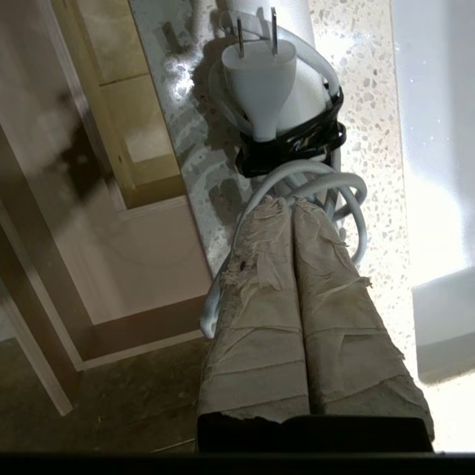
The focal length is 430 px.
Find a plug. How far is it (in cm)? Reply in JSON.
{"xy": [260, 63], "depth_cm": 17.5}
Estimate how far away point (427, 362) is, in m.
0.329
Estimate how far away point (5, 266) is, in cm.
60.9
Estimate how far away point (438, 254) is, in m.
0.423
